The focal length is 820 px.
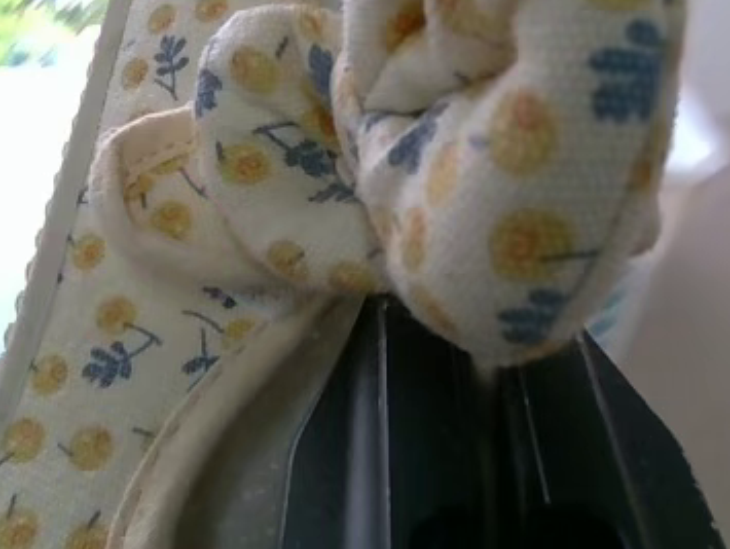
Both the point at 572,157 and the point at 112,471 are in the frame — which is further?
the point at 112,471

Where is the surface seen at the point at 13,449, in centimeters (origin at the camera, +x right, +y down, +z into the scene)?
(-4.5, 2.3, 10.5)

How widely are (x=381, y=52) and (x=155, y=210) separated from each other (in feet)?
0.158

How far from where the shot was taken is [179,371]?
103mm

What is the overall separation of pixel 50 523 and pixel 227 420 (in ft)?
0.085

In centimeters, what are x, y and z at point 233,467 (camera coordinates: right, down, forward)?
(-1.5, 2.2, 9.3)

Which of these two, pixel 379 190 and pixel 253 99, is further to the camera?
pixel 253 99

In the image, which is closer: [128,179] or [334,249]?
[334,249]

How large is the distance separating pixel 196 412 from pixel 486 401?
0.134 ft

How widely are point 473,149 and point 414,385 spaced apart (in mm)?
22

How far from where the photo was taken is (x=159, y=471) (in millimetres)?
95

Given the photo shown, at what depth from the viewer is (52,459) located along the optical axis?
103 mm

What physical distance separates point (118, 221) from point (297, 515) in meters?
0.057

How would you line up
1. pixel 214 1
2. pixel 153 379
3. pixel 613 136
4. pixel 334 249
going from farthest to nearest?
pixel 214 1 → pixel 153 379 → pixel 334 249 → pixel 613 136

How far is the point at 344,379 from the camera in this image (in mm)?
74

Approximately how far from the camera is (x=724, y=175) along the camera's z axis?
50.8 centimetres

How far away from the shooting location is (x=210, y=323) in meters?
0.102

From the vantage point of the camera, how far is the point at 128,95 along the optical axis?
129mm

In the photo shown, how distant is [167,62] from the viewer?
0.421 ft

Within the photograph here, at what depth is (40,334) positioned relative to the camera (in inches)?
4.36

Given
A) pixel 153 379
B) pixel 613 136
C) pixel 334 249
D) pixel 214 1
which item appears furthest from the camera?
pixel 214 1

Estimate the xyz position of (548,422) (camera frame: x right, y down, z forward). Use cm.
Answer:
(1.5, 1.2, 6.7)
